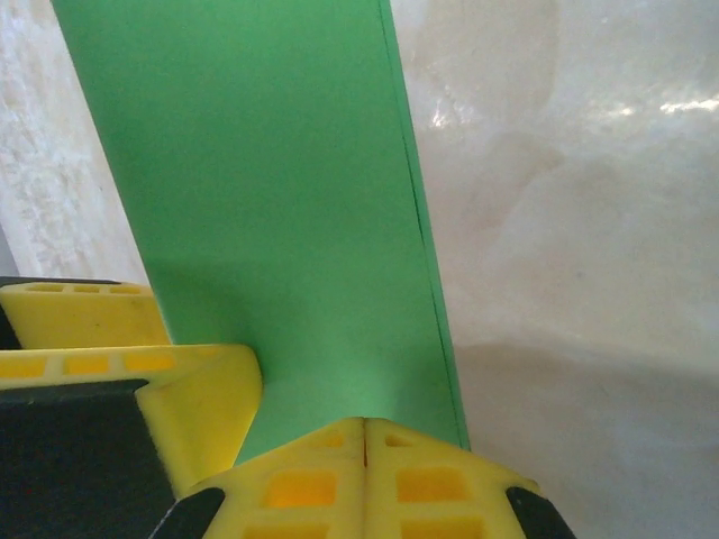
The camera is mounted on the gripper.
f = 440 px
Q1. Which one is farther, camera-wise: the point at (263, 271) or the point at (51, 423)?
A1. The point at (263, 271)

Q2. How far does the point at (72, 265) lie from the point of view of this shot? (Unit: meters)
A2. Approximately 0.298 meters

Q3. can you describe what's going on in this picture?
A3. a flat green strip that looks like paper or card lies on a shiny, pale marbled surface. yellow and black gripper parts come in from the bottom and the left, overlapping the strip. light reflects off the surface at the upper right, and there's a shadow lower down.

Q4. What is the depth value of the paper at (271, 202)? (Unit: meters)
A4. Approximately 0.098 meters

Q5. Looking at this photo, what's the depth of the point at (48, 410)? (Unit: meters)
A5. Approximately 0.073 meters

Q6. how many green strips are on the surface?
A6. just one

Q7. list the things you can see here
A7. green paper-like strip, yellow and black gripper parts, pale marbled surface

